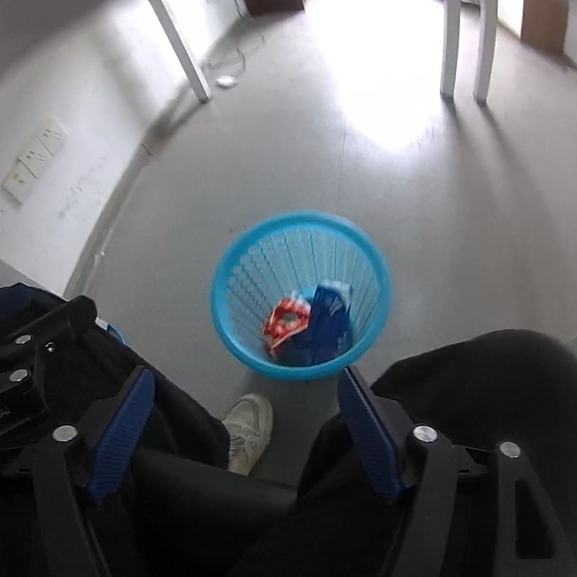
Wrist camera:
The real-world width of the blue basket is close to 277 millimetres.
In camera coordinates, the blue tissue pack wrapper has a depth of 589 millimetres.
